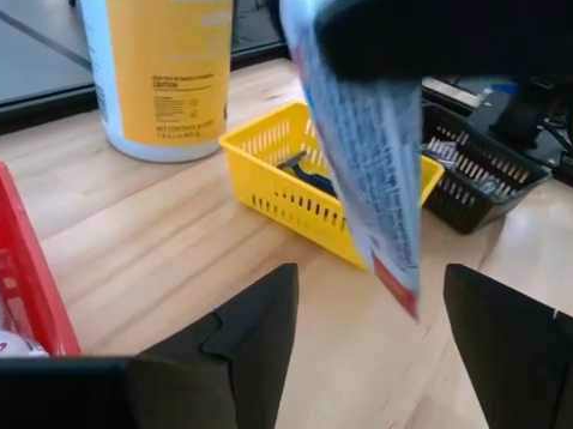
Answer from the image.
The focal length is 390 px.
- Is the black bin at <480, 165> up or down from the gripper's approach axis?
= down
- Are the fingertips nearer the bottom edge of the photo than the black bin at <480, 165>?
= yes
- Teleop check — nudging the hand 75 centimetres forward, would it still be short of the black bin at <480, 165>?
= no
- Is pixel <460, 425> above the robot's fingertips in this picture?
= no
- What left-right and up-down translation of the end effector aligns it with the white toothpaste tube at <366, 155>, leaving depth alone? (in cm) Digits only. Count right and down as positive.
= (-0.4, -4.0)
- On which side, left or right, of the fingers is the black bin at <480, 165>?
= right
